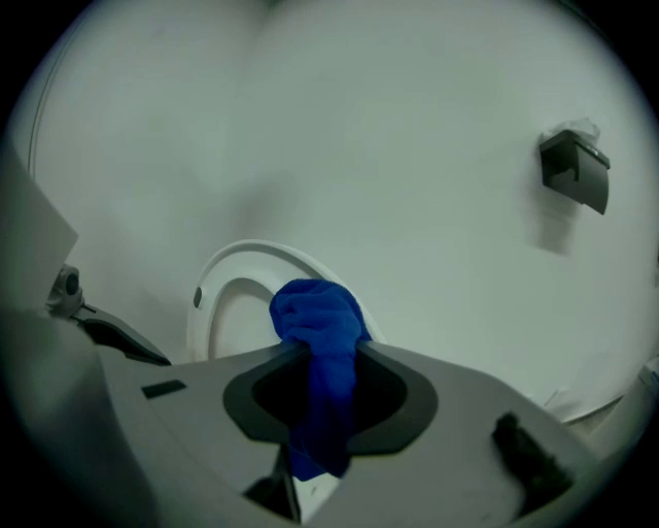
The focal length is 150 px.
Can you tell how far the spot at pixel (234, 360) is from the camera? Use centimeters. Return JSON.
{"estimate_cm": 5.9}

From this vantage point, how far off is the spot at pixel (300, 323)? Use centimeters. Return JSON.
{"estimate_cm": 9.9}

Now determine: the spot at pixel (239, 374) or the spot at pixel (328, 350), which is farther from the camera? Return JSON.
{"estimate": "spot at pixel (328, 350)"}

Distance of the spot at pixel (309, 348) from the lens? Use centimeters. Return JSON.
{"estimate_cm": 8.8}

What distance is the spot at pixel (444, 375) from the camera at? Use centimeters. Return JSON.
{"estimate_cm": 4.5}

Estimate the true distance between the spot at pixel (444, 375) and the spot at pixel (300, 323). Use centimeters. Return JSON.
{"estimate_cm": 8.5}

